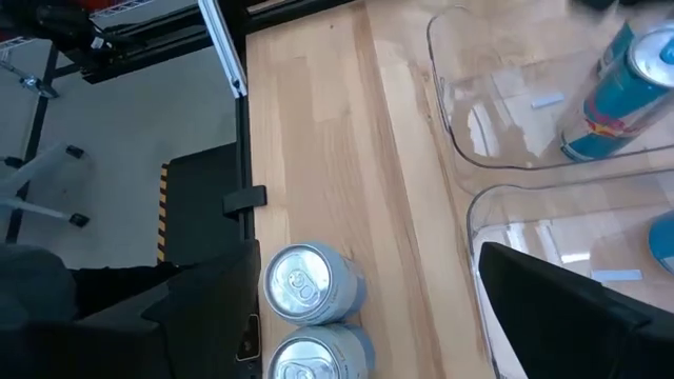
Operator: If x were measured rightward from the left edge, which of the blue-marked can near x=626, y=104 and the image centre would have the higher x, the centre or the object?
(A) the centre (B) the object
Robot: B
Operator: Scanning the picture left to right like English text, which would you reach first, the plain silver-topped can near x=314, y=280 or the blue-marked can near x=626, y=104?
(A) the plain silver-topped can (B) the blue-marked can
Robot: A
